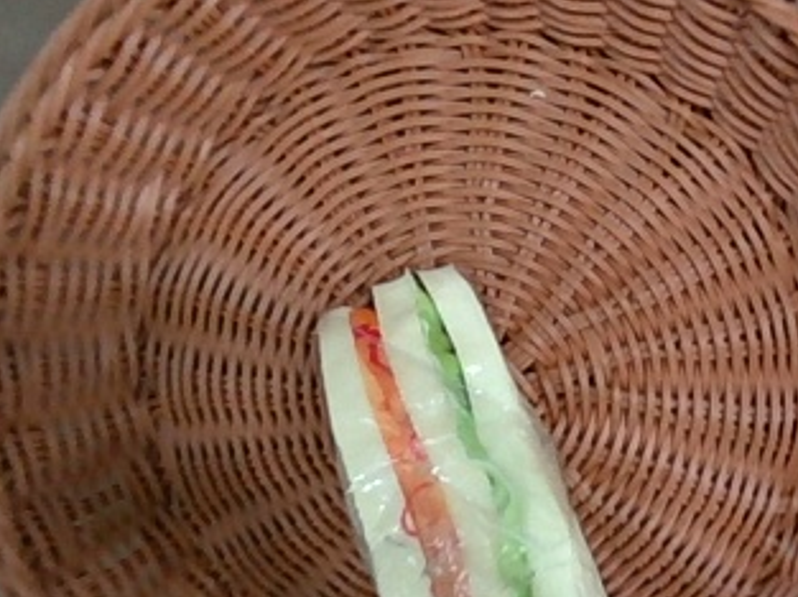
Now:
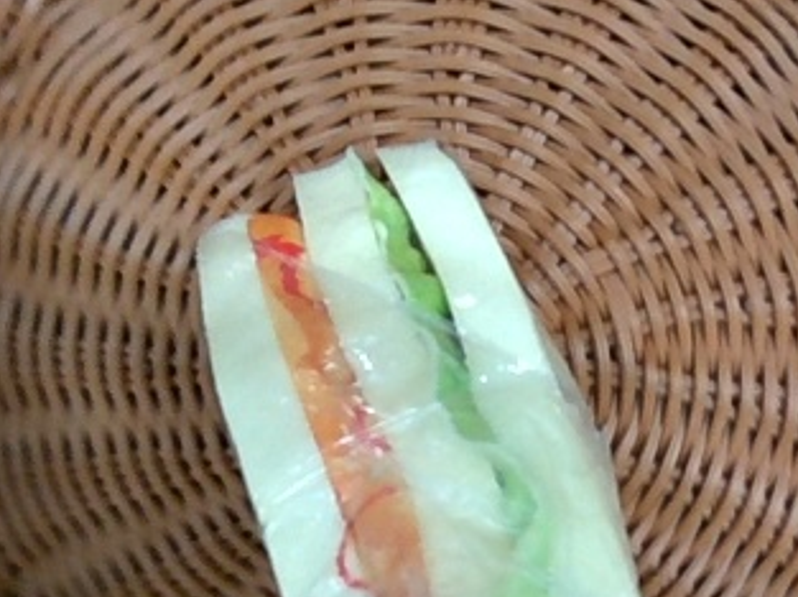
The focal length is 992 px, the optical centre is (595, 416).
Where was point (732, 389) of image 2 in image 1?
[672, 402]
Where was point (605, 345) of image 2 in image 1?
[585, 375]
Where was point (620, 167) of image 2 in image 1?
[592, 257]
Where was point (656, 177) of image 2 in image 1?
[617, 263]
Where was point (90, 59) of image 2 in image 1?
[241, 191]
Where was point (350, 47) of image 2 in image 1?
[412, 182]
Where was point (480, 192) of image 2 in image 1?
[499, 280]
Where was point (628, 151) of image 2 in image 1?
[597, 246]
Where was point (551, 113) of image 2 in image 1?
[546, 223]
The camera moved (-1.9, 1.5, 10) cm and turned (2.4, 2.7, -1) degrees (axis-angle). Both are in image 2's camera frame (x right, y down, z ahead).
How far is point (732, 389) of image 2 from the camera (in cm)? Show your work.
In image 1: (672, 402)
Lens distortion: small
With the camera's turn undone = (672, 402) rotated by (-2.4, -2.7, 1) degrees = (625, 444)
Disparity in x = 625 - 732 = -107 px
Pixels from centre = 625 - 595 = 30 px
Depth = (focal length * move right - pixels from centre * move ahead) / disparity = (992 * (-1.9) - 30 * 10) / (-107) = (-1884.8 - 300) / (-107) = -2184.8 / (-107) = 20.4 cm
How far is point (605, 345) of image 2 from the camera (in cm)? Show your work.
In image 1: (585, 375)
Lens distortion: small
With the camera's turn undone = (585, 375) rotated by (-2.4, -2.7, 1) degrees = (539, 416)
Disparity in y = 416 - 345 = 71 px
Pixels from centre = 416 - 416 = 0 px
Depth = (focal length * move down - pixels from centre * move ahead) / disparity = (992 * 1.5 - 0 * 10) / 71 = (1488 - 0) / 71 = 1488 / 71 = 21.0 cm
